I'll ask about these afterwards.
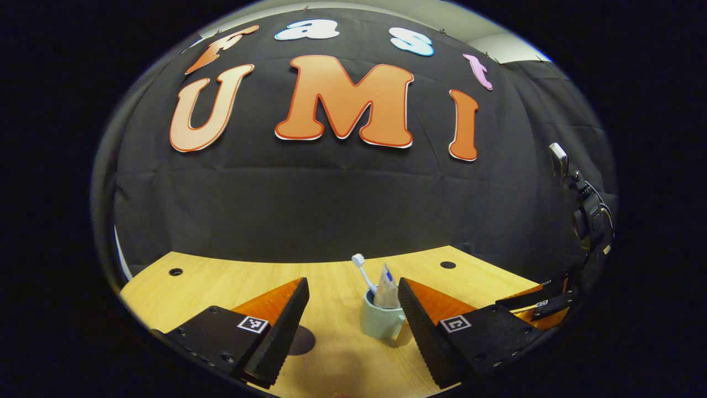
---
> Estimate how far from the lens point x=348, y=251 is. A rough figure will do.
The camera sees point x=348, y=251 at a depth of 19 inches.
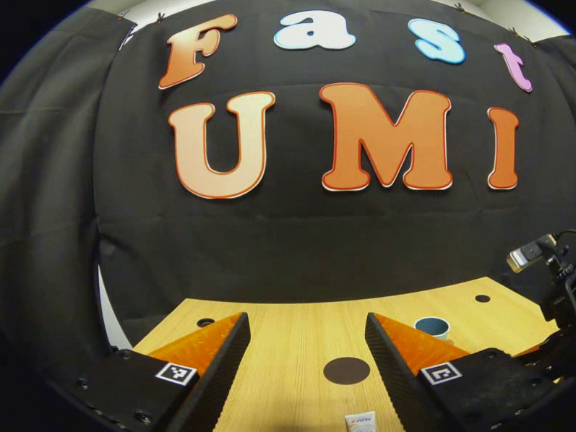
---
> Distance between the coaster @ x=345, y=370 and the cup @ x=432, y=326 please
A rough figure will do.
The straight-line distance between the coaster @ x=345, y=370 and the cup @ x=432, y=326 is 8 inches.
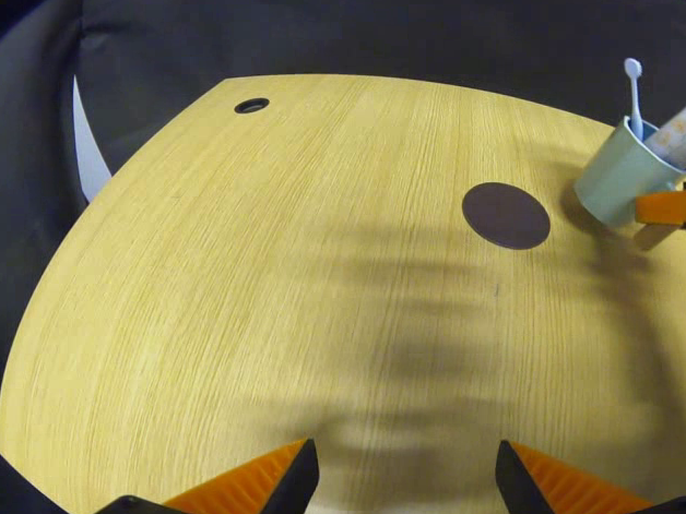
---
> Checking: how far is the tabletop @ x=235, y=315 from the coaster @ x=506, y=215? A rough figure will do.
Measured in 3D, the distance from the tabletop @ x=235, y=315 to the coaster @ x=506, y=215 is 10 inches.
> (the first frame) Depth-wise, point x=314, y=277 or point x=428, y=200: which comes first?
Looking at point x=314, y=277 and point x=428, y=200, what sits nearer the lens is point x=314, y=277.
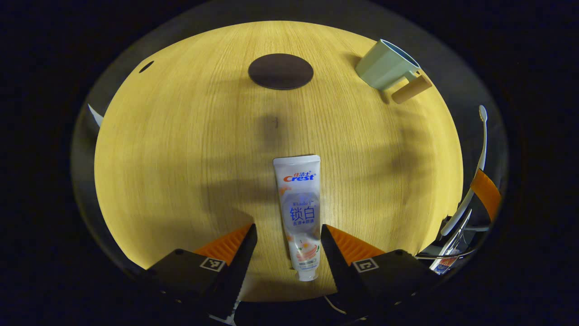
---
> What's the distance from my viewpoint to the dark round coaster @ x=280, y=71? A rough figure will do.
The camera sees the dark round coaster @ x=280, y=71 at a depth of 6 inches.
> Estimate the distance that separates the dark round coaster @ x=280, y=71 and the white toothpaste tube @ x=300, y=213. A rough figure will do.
The Euclidean distance from the dark round coaster @ x=280, y=71 to the white toothpaste tube @ x=300, y=213 measures 8 inches.
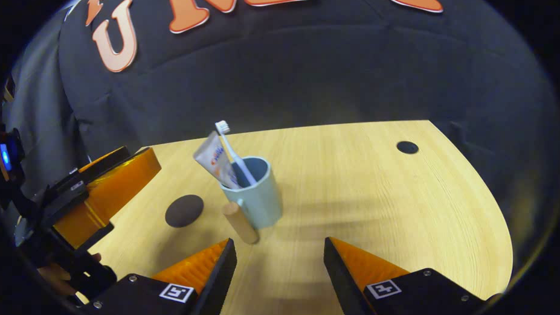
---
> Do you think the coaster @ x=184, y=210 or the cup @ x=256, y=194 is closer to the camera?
Of the cup @ x=256, y=194 and the coaster @ x=184, y=210, the one nearer the lens is the cup.
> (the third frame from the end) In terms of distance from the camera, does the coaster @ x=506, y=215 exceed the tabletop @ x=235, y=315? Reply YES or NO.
YES
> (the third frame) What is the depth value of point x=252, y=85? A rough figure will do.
Along the camera's viewing axis, point x=252, y=85 is 20 inches out.
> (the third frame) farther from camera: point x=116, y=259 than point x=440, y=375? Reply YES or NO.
YES
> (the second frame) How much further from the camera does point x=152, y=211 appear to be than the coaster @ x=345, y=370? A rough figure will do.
Subtracting the depth of the coaster @ x=345, y=370 from that of point x=152, y=211 gives 11 inches.
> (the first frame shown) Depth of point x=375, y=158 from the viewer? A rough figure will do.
The distance from the camera to point x=375, y=158 comes out to 17 inches.
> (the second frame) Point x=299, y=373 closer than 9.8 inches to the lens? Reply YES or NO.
NO
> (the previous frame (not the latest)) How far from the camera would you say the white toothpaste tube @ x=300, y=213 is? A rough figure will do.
The depth of the white toothpaste tube @ x=300, y=213 is 5 inches.
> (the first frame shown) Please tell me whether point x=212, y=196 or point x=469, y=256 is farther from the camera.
Between point x=212, y=196 and point x=469, y=256, the more distant from the lens is point x=469, y=256.
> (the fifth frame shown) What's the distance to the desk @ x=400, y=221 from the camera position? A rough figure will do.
The depth of the desk @ x=400, y=221 is 9 inches.
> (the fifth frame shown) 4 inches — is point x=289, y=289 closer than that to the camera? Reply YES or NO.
NO
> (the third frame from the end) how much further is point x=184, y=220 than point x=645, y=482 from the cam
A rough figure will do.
The distance from the camera to point x=184, y=220 exceeds that to point x=645, y=482 by 7 inches.
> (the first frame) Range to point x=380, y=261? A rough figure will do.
The distance from the camera to point x=380, y=261 is 19 inches.
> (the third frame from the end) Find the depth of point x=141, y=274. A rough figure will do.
The estimated depth of point x=141, y=274 from the camera is 11 inches.
